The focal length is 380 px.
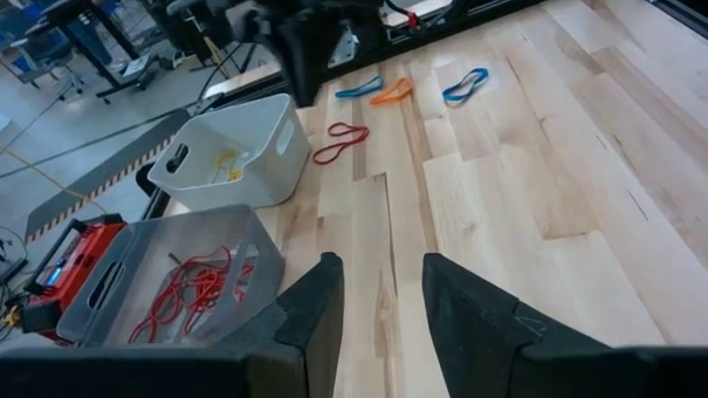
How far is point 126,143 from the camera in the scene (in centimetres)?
329.8

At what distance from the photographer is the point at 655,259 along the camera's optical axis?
27.9 centimetres

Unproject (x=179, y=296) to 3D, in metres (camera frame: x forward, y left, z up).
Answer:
(0.438, 0.204, -0.114)

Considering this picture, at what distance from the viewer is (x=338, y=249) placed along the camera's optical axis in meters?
0.402

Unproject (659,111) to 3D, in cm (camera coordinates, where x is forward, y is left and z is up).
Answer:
(36.6, -29.4, 8.4)

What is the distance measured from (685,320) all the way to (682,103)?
0.227 m

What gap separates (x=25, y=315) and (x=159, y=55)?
3.872 meters

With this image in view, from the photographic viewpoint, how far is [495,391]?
6.4cm

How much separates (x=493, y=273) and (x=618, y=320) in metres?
0.091

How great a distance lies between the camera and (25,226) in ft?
9.647

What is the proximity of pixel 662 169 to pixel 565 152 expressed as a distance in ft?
0.255

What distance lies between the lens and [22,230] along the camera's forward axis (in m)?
2.899

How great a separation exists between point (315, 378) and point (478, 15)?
656 millimetres

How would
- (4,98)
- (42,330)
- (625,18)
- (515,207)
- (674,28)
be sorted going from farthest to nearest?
(4,98)
(42,330)
(625,18)
(674,28)
(515,207)

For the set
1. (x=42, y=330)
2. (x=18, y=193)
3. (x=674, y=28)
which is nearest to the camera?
(x=674, y=28)

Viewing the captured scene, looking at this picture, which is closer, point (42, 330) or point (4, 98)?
point (42, 330)

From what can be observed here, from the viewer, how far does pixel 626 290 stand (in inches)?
10.74

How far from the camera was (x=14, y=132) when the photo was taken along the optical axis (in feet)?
15.558

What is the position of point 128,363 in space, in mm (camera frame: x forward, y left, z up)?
(35, 21, -15)

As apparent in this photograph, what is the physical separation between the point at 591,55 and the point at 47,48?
19.393 feet

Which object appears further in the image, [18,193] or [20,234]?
[18,193]

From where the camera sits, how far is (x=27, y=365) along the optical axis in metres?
0.035
